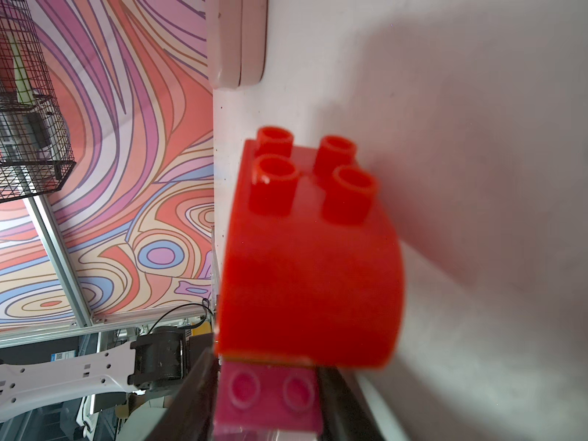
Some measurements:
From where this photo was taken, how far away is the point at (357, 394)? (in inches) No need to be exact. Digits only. 4
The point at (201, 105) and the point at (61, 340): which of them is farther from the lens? point at (61, 340)
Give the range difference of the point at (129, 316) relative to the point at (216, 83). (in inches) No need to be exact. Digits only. 21
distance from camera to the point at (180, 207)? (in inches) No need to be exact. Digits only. 24
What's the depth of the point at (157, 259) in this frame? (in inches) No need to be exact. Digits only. 26
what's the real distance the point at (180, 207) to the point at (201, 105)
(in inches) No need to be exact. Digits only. 9
